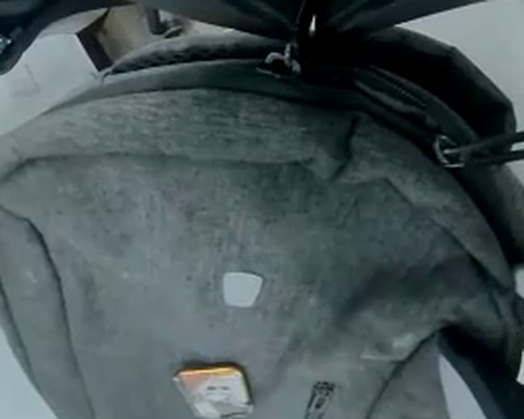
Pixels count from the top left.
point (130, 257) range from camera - 14.8 cm.
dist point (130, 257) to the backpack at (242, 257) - 5.6 cm.
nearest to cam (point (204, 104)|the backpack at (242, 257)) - Point (204, 104).
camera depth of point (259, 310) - 15.4 cm.
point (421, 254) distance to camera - 12.7 cm.
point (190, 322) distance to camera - 16.4 cm.
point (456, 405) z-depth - 9.5 cm.
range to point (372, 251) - 13.0 cm.
